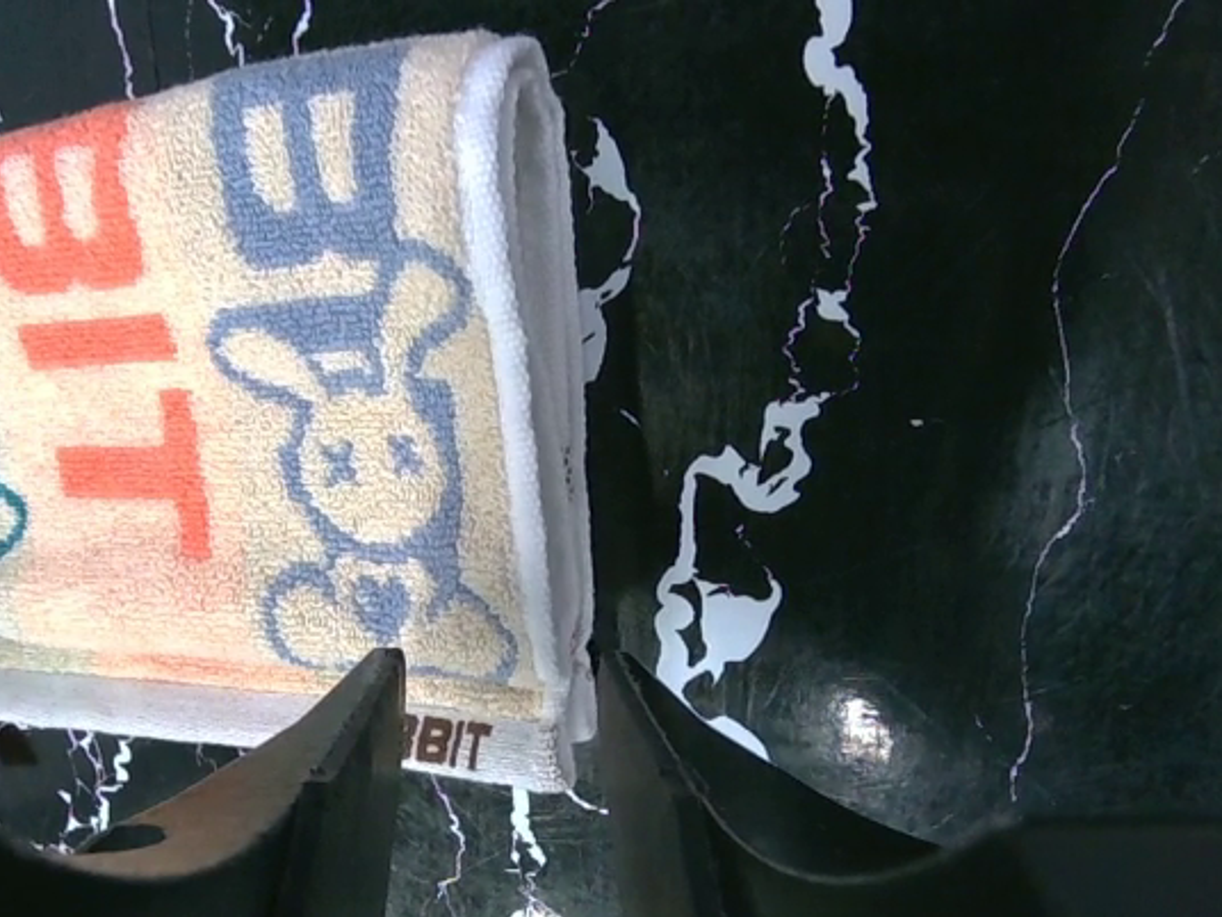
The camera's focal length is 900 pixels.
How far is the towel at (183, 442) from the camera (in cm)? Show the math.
Physical span ≈ 12.8 cm
Edge pixels: (183, 87), (183, 740)
Span in the image = 740 − 87 = 653 px
Distance from the camera = focal length × physical span / span in the image = 900 × 12.8 / 653 = 17.6 cm
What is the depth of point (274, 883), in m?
0.069
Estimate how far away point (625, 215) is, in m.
0.156
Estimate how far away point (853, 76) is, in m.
0.138
